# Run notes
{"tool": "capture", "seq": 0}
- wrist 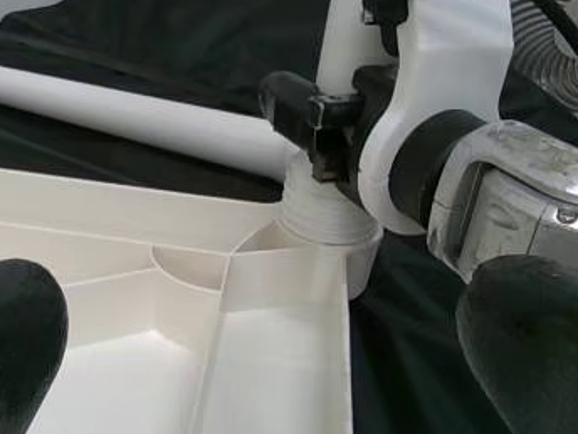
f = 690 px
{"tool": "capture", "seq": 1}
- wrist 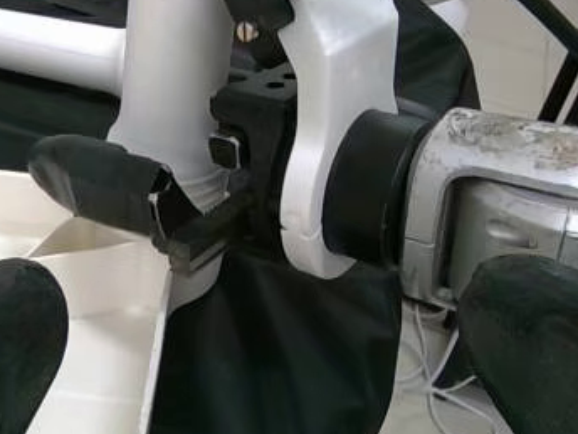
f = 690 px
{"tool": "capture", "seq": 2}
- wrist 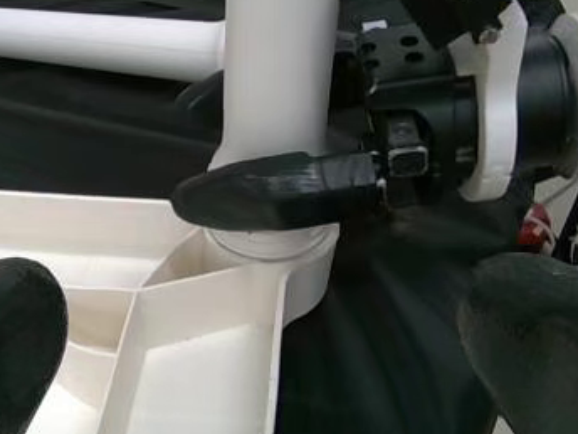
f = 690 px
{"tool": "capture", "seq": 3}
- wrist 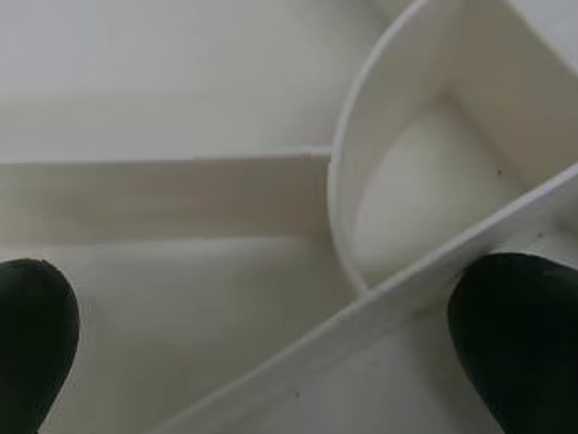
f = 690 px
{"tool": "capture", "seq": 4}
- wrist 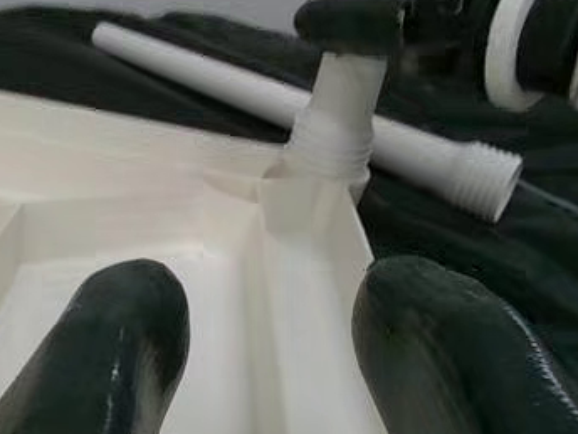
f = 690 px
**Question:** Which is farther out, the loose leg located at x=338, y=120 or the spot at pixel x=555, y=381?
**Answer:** the loose leg located at x=338, y=120

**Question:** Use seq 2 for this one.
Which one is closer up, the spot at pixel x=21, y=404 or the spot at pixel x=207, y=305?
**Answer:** the spot at pixel x=21, y=404

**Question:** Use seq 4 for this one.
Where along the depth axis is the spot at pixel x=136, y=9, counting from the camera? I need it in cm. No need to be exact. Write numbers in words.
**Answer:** seventy-one centimetres

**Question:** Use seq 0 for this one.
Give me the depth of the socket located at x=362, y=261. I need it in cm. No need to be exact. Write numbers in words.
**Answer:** thirty-six centimetres

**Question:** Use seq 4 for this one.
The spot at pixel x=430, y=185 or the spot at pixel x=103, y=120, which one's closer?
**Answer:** the spot at pixel x=103, y=120

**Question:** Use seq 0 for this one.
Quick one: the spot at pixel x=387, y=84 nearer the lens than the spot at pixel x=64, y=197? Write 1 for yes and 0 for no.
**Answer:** 1

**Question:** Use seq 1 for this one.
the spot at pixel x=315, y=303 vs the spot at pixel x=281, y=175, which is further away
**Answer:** the spot at pixel x=315, y=303

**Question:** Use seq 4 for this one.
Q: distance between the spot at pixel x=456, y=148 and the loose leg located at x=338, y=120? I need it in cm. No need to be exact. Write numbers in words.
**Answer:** twelve centimetres

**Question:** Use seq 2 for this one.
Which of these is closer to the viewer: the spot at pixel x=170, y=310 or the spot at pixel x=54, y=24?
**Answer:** the spot at pixel x=170, y=310

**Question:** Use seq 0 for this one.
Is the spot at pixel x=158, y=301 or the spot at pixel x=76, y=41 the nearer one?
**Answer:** the spot at pixel x=158, y=301

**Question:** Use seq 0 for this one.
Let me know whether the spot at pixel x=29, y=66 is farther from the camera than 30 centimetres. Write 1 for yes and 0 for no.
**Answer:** 1

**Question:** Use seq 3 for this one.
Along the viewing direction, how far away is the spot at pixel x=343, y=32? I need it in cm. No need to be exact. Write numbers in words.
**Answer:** thirteen centimetres

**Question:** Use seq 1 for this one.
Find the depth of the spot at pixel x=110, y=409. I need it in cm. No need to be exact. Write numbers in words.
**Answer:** twenty-three centimetres

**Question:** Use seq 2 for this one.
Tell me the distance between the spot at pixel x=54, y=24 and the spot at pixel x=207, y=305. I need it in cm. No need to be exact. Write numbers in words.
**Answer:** twenty-six centimetres

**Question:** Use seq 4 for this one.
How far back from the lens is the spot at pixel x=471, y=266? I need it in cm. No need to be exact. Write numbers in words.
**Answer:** forty-four centimetres

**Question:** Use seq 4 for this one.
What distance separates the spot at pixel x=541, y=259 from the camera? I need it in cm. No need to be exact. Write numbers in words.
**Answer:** forty-seven centimetres

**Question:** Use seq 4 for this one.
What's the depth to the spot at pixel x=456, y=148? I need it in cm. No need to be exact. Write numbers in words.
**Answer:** forty-nine centimetres

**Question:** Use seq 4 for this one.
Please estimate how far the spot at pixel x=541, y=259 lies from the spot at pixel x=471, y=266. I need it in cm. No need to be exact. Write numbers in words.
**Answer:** six centimetres

